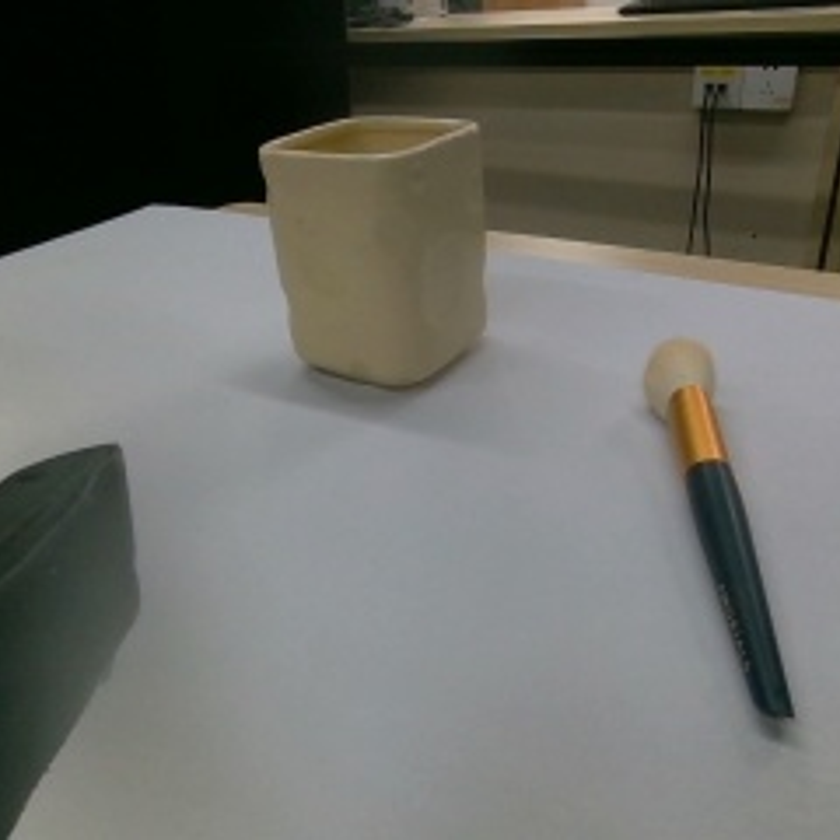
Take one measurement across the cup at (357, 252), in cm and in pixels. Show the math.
True span ≈ 9.6 cm
Edge pixels: (279, 256), (485, 246)
Span in the image = √((485 - 279)² + (256 - 246)²) = 206 px
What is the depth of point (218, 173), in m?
1.221
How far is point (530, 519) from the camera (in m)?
0.270
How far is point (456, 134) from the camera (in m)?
0.328
